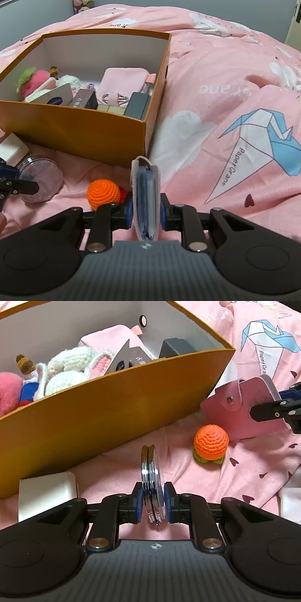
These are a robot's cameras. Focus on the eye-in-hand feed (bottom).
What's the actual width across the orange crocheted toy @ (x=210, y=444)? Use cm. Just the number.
4.2

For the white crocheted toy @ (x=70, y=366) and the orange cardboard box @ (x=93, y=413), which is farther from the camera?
white crocheted toy

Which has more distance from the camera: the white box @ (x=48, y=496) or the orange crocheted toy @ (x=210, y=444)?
orange crocheted toy

